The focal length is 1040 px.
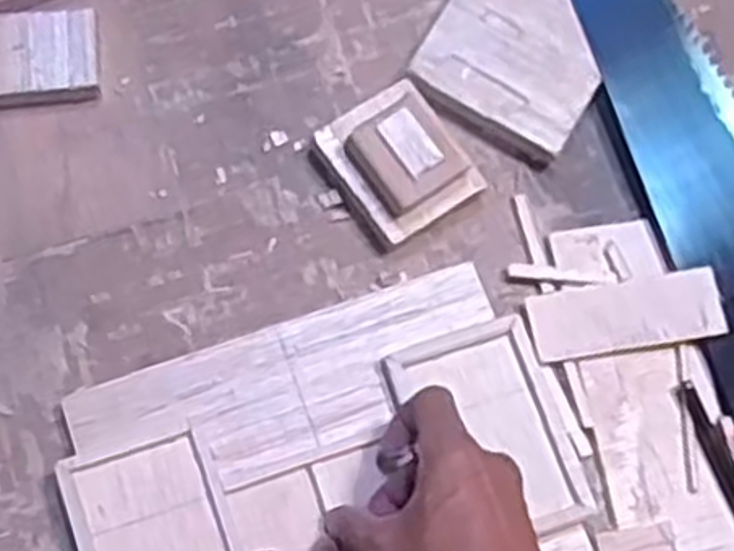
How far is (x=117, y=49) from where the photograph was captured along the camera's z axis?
0.613 meters

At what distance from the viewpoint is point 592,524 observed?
0.592m

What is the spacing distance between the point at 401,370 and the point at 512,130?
0.516 ft

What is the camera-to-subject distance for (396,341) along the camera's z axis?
0.586 m

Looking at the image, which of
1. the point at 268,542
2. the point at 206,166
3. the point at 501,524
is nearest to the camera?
the point at 501,524

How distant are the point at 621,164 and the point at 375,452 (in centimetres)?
22.5

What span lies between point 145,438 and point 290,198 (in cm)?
16.4

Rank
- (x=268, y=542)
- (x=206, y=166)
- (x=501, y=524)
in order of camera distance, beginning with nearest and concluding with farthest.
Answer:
(x=501, y=524) → (x=268, y=542) → (x=206, y=166)

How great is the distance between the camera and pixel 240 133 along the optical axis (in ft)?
2.016

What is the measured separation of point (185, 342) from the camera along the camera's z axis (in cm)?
58.4

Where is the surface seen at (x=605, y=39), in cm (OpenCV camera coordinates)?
(13.9, -14.0, 63.9)

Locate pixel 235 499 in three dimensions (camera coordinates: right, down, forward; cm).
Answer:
(-7.0, 11.8, 54.6)

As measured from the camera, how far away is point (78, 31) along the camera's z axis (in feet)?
1.967

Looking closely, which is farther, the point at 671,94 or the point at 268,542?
the point at 671,94

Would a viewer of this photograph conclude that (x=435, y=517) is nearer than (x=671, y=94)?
Yes

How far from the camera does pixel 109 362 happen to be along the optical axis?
22.64 inches

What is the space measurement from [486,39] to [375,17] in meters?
0.070

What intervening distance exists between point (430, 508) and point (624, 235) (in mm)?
229

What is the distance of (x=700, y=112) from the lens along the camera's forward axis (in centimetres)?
63.6

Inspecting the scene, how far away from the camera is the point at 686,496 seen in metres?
0.597

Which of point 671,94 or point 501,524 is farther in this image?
point 671,94

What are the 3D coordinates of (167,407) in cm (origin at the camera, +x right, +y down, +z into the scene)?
(-10.8, 7.2, 55.7)

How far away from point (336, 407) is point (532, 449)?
0.348 ft
